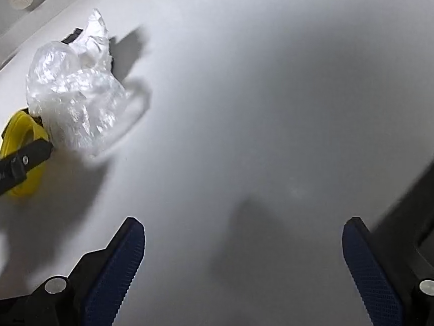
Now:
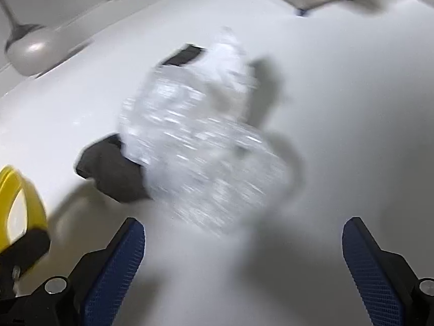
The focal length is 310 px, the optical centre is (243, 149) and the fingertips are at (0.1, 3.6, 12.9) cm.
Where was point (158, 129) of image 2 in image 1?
[46, 87]
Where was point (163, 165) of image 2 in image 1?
[52, 113]
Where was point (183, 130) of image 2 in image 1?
[61, 84]
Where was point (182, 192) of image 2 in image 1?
[67, 130]
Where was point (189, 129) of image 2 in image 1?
[65, 82]
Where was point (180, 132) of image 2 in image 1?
[59, 85]
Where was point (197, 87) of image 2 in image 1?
[68, 51]
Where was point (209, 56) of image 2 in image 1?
[84, 32]
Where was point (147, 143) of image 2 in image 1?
[41, 99]
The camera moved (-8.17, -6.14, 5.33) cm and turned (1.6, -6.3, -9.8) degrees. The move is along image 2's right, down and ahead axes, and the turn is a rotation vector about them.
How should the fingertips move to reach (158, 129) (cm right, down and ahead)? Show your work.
Same point in image 1: (46, 87)
Lens distortion: too large to triangulate
Depth by eye ~ 19.2 cm
Right of the camera = (x - centre x) * depth / focal length = (158 - 243) * 19.2 / 310 = -5.3 cm
Down from the camera = (y - centre y) * depth / focal length = (129 - 149) * 19.2 / 310 = -1.2 cm
From the fingertips = (right, down, depth) - fingertips = (-5.3, -1.2, 19.2) - (0.1, 3.6, 12.9) = (-5.4, -4.8, 6.3) cm
Between the fingers? no
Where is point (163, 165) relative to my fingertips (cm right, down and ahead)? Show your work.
Same point in image 1: (52, 113)
Lens distortion: too large to triangulate
Depth by eye ~ 19.5 cm
Right of the camera ~ -5.2 cm
Down from the camera ~ 1.0 cm
From the fingertips = (right, down, depth) - fingertips = (-5.2, 1.0, 19.5) - (0.1, 3.6, 12.9) = (-5.3, -2.6, 6.6) cm
Between the fingers? no
